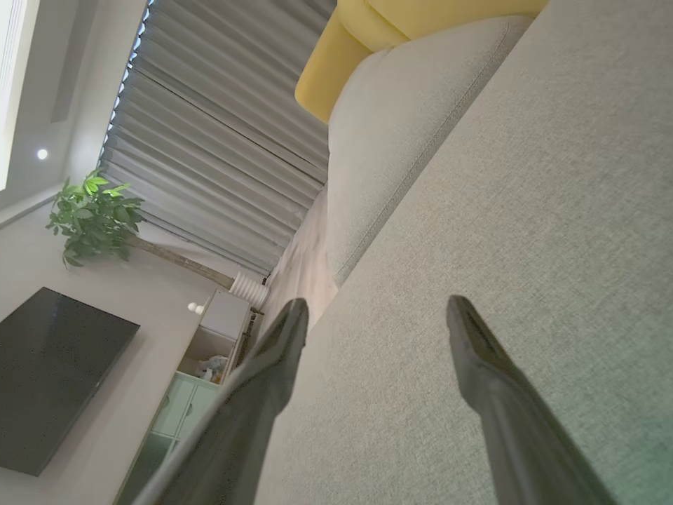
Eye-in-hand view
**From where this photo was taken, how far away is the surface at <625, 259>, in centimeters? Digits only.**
13.7

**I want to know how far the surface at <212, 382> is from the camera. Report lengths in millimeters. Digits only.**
2643

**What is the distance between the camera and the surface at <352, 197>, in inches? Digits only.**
28.5

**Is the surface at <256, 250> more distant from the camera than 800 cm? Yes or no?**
no

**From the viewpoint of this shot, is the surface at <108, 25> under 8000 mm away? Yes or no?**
yes

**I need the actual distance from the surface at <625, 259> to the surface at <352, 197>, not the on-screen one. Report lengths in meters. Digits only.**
0.606

